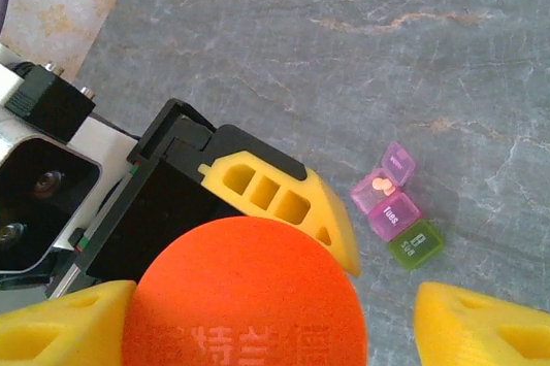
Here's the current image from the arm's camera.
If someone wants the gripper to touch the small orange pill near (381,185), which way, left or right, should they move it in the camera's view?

Right

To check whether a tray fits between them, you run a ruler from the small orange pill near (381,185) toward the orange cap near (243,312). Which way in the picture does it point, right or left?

Left

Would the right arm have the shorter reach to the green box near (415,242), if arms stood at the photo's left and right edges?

Yes

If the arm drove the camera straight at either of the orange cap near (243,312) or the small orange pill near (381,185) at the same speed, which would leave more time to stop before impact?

The small orange pill

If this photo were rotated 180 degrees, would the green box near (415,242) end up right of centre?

No

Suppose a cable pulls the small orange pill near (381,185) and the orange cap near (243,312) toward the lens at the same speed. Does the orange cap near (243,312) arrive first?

Yes

